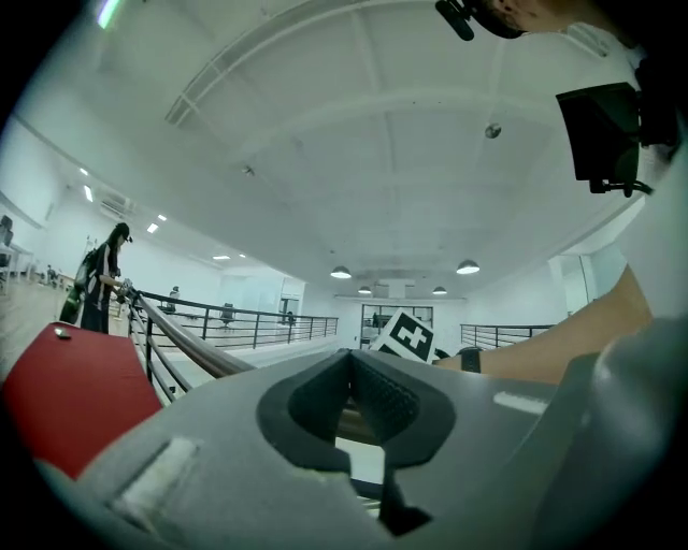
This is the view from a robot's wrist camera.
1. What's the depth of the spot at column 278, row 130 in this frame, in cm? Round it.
Around 187cm
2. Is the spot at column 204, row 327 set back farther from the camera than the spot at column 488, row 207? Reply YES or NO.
NO
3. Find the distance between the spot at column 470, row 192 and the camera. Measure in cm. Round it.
Around 262cm
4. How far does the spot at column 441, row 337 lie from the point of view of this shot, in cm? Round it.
Around 637cm
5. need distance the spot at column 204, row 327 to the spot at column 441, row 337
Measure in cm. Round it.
Around 817cm
